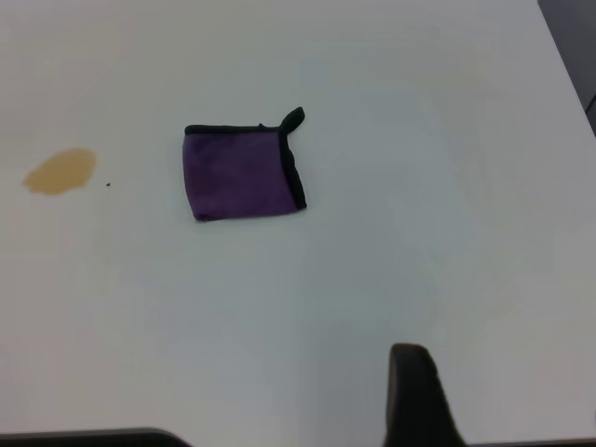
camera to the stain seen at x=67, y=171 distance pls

About 593 mm

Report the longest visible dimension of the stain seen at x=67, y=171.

About 75 mm

